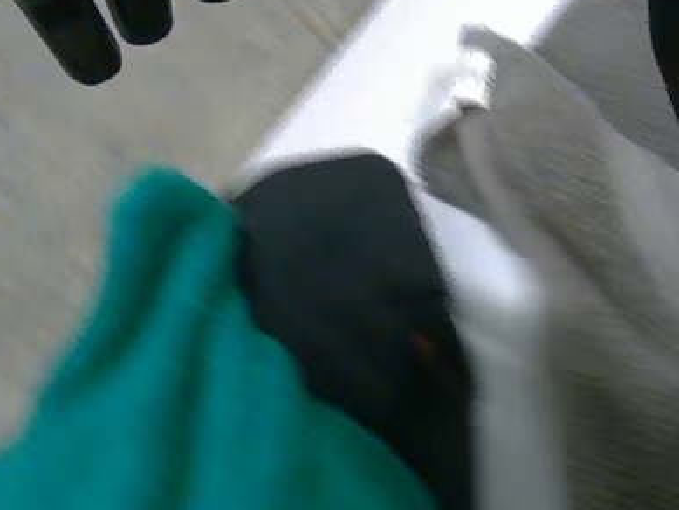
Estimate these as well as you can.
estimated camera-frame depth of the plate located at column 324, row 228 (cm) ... plate not visible
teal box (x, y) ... not visible
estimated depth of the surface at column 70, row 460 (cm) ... 24.9
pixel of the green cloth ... column 238, row 493
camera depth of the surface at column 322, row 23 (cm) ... 63.5
